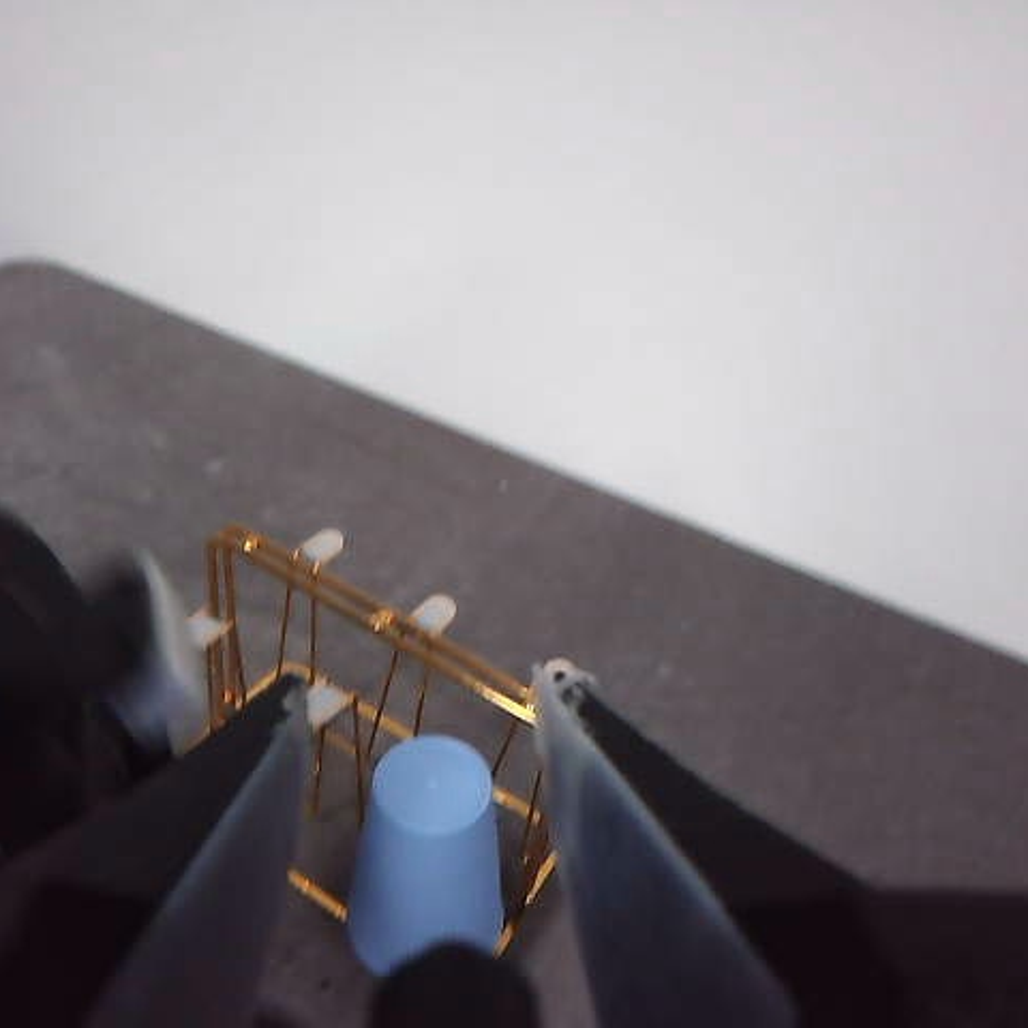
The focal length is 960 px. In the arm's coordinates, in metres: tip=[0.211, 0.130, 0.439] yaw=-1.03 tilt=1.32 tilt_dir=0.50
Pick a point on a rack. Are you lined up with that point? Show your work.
Rack: pixel (380, 624)
Going straight down, the gripper lands at: (393, 952)
Error right in the image ≈ 0.007 m
Error up in the image ≈ 0.279 m
Image right, in the arm's axes = (cos(yaw), sin(yaw)) = (cos(-1.03), sin(-1.03)) = (0.515, -0.857)
Image up, in the arm's axes = (-sin(yaw), cos(yaw)) = (0.857, 0.515)
Move = error right · image right + error up · image up = 0.007 · (0.515, -0.857) + 0.279 · (0.857, 0.515) = (0.243, 0.138) m
New position = tip + move = (0.211, 0.130) + (0.243, 0.138) = (0.454, 0.268) m
Length of the move = √(0.243² + 0.138²) = 0.279 m
Lined up (within 0.02 m)? 0.279 ≥ 0.02, so no
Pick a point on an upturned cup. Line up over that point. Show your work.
Upturned cup: pixel (427, 855)
Going straight down, the gripper lands at: (393, 952)
Error right in the image ≈ 0.040 m
Error up in the image ≈ 0.179 m
Image right, in the arm's axes = (cos(yaw), sin(yaw)) = (cos(-1.03), sin(-1.03)) = (0.515, -0.857)
Image up, in the arm's axes = (-sin(yaw), cos(yaw)) = (0.857, 0.515)
Move = error right · image right + error up · image up = 0.040 · (0.515, -0.857) + 0.179 · (0.857, 0.515) = (0.174, 0.058) m
New position = tip + move = (0.211, 0.130) + (0.174, 0.058) = (0.385, 0.188) m
Length of the move = √(0.174² + 0.058²) = 0.183 m
Already lined up (within 0.02 m)? 0.183 ≥ 0.02, so no
